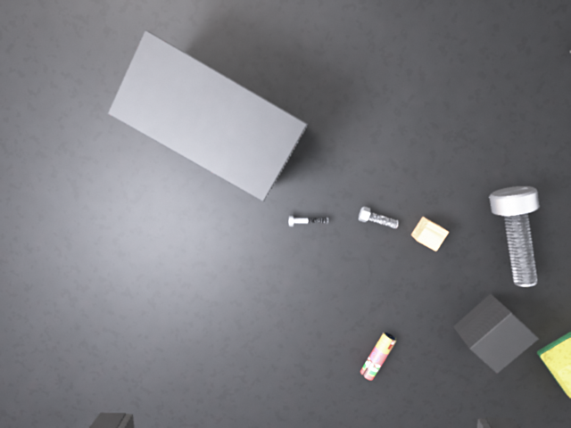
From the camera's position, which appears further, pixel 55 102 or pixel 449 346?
pixel 449 346

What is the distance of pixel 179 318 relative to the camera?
1.413 feet

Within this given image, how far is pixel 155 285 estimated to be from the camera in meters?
0.424

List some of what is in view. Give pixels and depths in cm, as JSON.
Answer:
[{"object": "box", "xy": [206, 117], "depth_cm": 29.5}, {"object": "battery", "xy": [378, 356], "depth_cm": 41.2}, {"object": "bolt", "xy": [305, 220], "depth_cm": 39.3}, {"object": "block", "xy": [494, 333], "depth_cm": 36.8}, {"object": "cube", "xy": [429, 234], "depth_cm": 37.6}]

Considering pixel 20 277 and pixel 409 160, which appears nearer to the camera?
pixel 409 160

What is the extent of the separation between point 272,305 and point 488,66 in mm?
307

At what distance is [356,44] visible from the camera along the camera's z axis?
366 millimetres

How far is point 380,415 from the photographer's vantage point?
1.449ft

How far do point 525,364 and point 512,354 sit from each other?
70mm

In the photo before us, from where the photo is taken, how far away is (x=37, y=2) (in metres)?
0.373

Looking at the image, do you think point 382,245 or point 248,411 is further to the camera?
point 248,411

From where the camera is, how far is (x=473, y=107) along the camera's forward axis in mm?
371

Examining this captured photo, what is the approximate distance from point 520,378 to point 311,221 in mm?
277

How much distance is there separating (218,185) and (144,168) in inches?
2.95

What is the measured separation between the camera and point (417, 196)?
1.282 ft

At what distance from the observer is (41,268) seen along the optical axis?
0.427 meters

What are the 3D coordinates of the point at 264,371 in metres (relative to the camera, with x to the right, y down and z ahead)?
(-0.023, 0.171, 0.438)

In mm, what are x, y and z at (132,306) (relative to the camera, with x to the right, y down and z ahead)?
(-163, 98, 431)
